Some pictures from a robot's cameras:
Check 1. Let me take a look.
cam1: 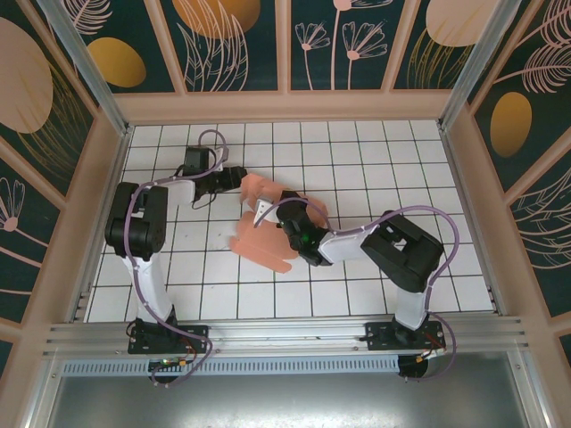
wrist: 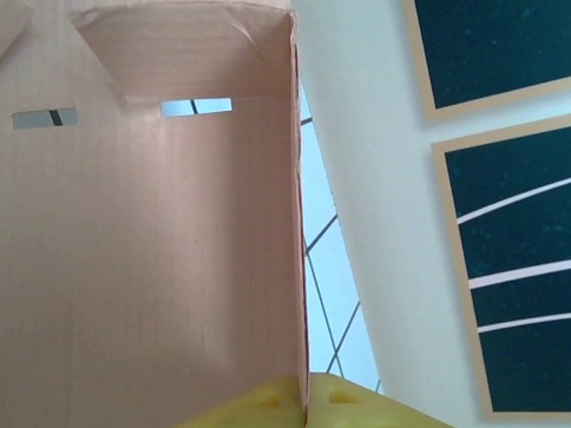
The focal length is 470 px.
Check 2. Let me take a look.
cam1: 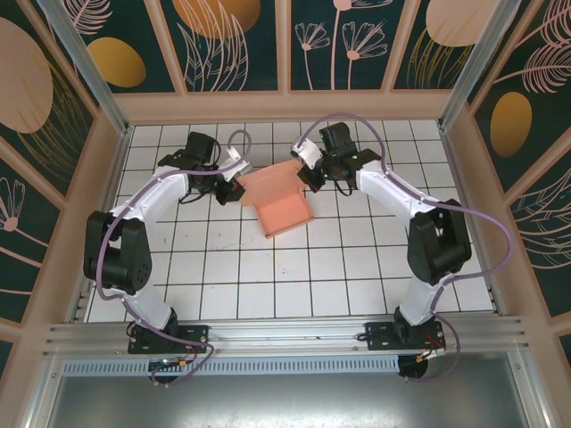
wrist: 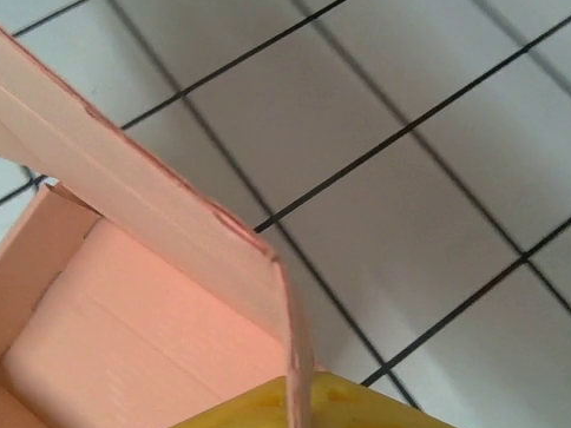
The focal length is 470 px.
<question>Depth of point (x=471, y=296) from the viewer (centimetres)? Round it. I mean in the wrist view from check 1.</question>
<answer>49</answer>
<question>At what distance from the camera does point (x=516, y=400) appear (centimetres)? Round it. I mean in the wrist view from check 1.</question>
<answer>51</answer>
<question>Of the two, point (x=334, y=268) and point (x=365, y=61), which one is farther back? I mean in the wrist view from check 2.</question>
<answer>point (x=365, y=61)</answer>
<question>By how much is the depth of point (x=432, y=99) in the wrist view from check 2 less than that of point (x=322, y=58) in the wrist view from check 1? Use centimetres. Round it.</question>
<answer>18</answer>
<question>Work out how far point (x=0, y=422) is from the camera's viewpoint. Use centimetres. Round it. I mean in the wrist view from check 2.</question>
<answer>20</answer>
